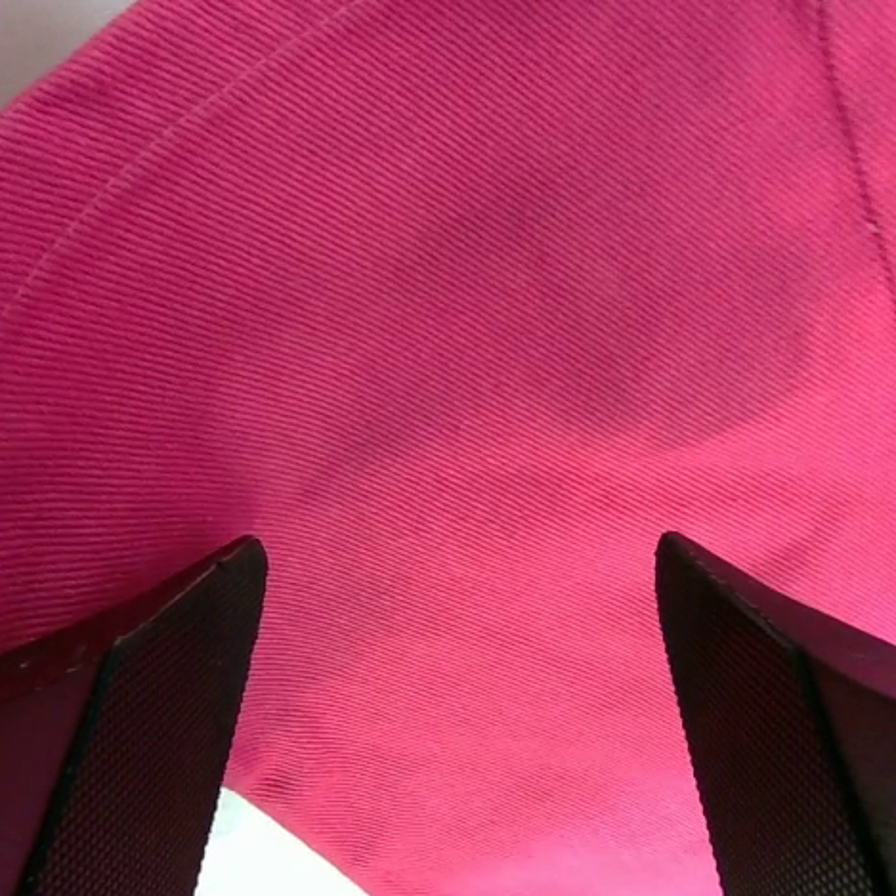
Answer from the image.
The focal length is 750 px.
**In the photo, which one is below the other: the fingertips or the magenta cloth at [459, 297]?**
the fingertips

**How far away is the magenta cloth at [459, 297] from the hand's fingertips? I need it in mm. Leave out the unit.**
51

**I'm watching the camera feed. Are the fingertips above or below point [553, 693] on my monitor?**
above

